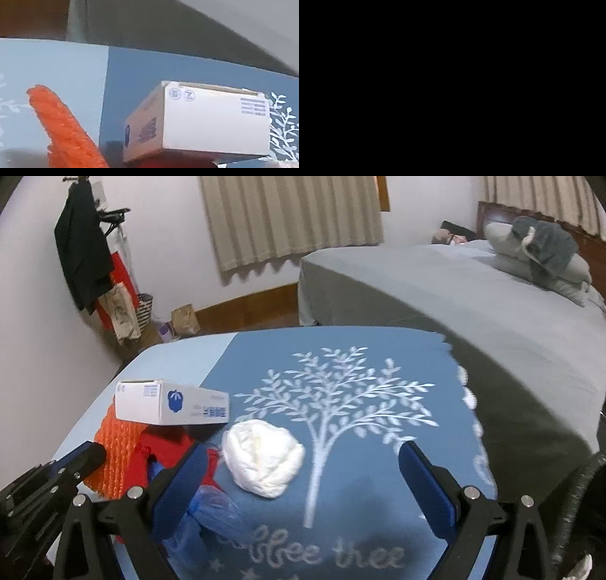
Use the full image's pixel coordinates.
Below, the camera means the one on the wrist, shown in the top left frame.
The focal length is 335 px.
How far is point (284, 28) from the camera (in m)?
0.766
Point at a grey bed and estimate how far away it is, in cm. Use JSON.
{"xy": [293, 33], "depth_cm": 74.6}
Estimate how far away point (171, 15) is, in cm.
98.2
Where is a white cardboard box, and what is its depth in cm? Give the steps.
Location: (203, 128)
Opposite edges: (197, 157), (198, 83)
Size in the image = √((198 - 197)² + (157 - 83)²) = 74 px
Actual size ≈ 3.3 cm
Distance = focal length · actual size / size in the image = 335 · 3.3 / 74 = 14.9 cm
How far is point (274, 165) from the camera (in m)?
0.187
